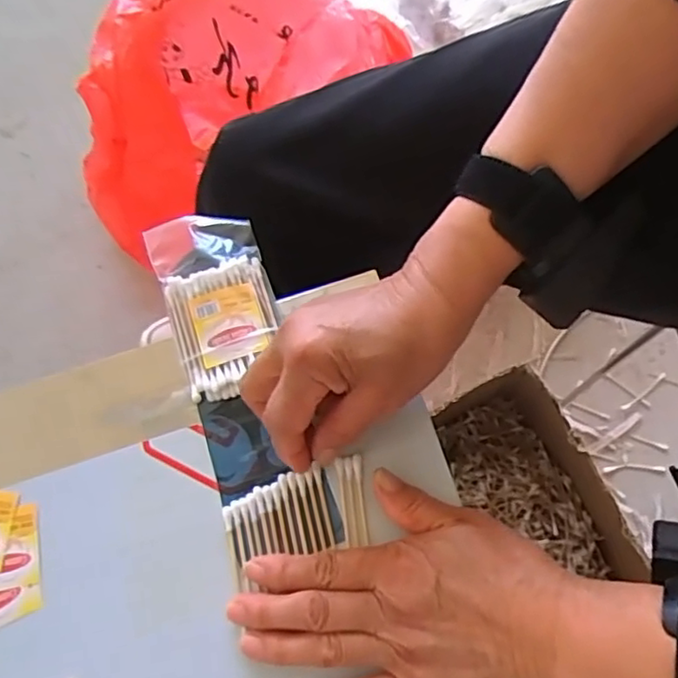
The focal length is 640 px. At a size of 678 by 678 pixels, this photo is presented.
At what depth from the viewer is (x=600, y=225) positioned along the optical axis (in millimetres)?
312

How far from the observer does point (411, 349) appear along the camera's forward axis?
0.300 meters

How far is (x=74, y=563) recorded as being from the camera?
0.358 meters

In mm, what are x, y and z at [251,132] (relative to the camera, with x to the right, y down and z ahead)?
(-54, -128, 399)

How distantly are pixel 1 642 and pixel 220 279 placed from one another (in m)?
0.229

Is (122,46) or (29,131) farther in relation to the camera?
(29,131)

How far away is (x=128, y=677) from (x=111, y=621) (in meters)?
0.030

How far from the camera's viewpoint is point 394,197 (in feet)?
1.238

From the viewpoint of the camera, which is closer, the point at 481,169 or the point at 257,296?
the point at 481,169

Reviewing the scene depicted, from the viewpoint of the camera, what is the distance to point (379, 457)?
13.89 inches

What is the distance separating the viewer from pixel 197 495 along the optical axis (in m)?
0.361

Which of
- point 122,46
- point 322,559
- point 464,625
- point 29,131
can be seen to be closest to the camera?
point 464,625

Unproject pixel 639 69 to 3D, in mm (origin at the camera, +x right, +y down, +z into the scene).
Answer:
(124, -111, 259)

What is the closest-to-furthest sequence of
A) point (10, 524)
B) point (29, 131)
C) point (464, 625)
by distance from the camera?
point (464, 625) → point (10, 524) → point (29, 131)

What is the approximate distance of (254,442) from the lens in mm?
367

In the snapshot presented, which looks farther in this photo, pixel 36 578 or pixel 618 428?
pixel 618 428

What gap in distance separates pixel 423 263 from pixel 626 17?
132 millimetres

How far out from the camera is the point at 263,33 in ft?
2.634

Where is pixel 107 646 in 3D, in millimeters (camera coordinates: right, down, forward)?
(-122, 163, 342)

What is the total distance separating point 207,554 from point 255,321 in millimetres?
132

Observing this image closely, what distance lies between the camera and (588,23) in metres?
0.263

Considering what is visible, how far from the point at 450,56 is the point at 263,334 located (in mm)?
194

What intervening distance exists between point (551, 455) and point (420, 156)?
0.482 metres
